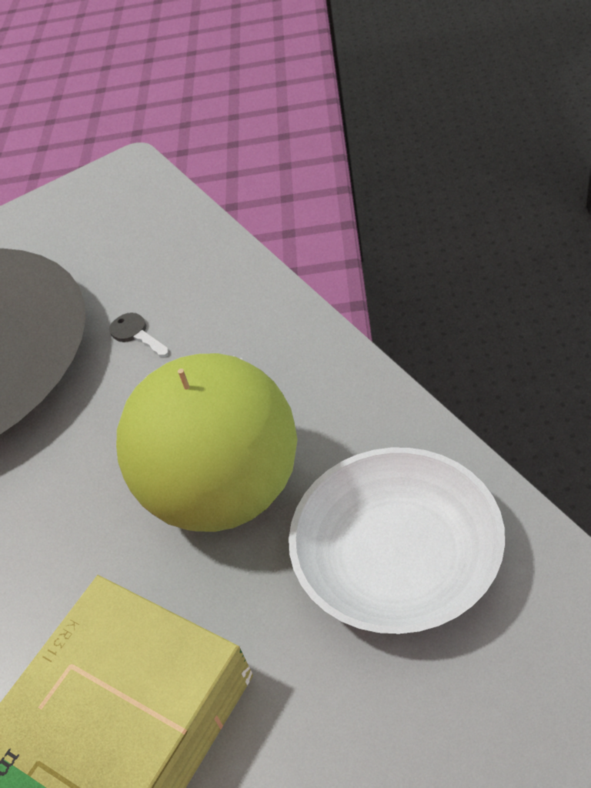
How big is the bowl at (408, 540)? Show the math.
Physical size ≈ 8.9 cm
Edges: (289, 540), (504, 540)
Size in the image = 504 − 289 = 215 px
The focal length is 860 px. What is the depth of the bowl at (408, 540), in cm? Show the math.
Distance from the camera = focal length × physical size ÷ size in the image = 860 × 8.9 ÷ 215 = 35.6 cm
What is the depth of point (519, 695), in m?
0.325
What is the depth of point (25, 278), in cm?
52.2
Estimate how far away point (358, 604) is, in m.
0.353
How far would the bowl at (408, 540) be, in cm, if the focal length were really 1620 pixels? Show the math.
Distance from the camera = focal length × physical size ÷ size in the image = 1620 × 8.9 ÷ 215 = 67.1 cm
